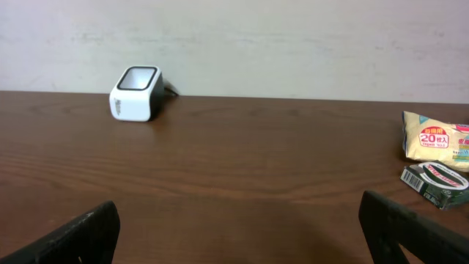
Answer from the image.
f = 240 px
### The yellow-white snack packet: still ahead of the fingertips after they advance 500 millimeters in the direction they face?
No.

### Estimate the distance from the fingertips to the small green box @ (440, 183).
354 millimeters.

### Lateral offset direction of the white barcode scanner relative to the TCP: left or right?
Left.

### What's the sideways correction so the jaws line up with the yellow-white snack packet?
317 millimeters to the right.

